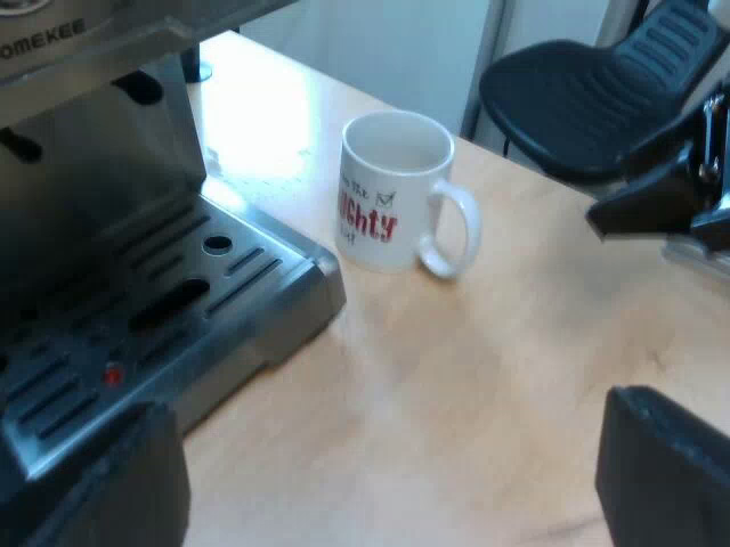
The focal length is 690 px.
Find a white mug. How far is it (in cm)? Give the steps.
Position in the image: (396, 150)
Edge pixels: (405, 268), (417, 114)
Apparent size = √((417 - 405)² + (268 - 114)²) = 154 px
Physical size ≈ 11.5 cm
Depth = focal length × physical size / apparent size = 690 × 11.5 / 154 = 51.5 cm
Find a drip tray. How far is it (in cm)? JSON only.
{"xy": [199, 296], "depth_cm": 41.3}
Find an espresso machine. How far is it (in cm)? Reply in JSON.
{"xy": [145, 293], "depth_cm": 40.7}
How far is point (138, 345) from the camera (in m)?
0.380
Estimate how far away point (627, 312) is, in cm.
52.1
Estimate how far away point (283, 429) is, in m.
0.419
